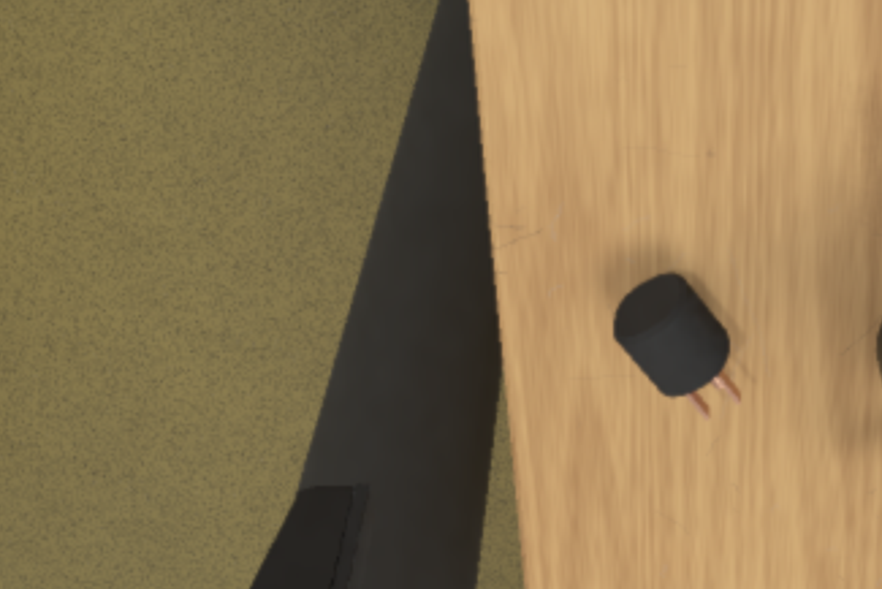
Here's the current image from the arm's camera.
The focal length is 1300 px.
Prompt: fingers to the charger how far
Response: 12.1 inches

